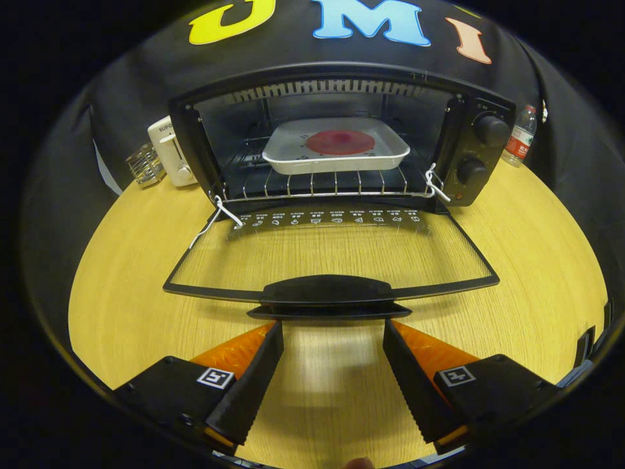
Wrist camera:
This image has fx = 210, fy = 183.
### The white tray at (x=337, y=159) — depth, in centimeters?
about 17.4 cm

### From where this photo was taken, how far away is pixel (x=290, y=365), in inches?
about 5.0 in

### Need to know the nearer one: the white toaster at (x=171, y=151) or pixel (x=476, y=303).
pixel (x=476, y=303)

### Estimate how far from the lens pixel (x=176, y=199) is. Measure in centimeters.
about 28.8 cm

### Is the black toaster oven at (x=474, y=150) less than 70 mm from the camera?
no

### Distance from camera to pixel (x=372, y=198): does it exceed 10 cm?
yes

